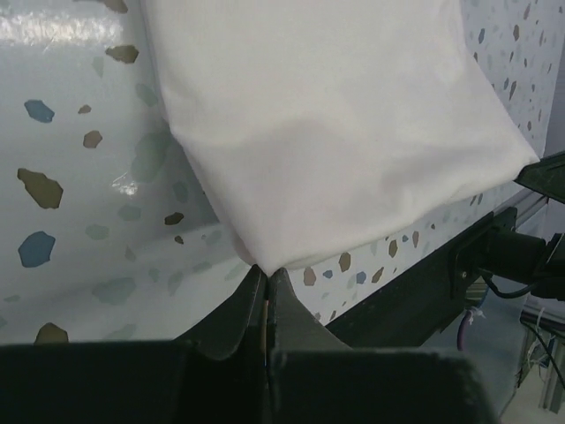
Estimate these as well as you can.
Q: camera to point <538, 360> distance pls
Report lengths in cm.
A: 94.0 cm
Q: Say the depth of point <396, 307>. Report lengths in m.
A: 0.355 m
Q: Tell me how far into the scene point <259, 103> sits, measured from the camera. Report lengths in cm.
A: 18.4 cm
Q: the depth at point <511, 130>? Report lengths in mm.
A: 263 mm
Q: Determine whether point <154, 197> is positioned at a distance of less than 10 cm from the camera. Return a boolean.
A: False
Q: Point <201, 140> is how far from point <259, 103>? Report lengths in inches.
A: 1.6 in
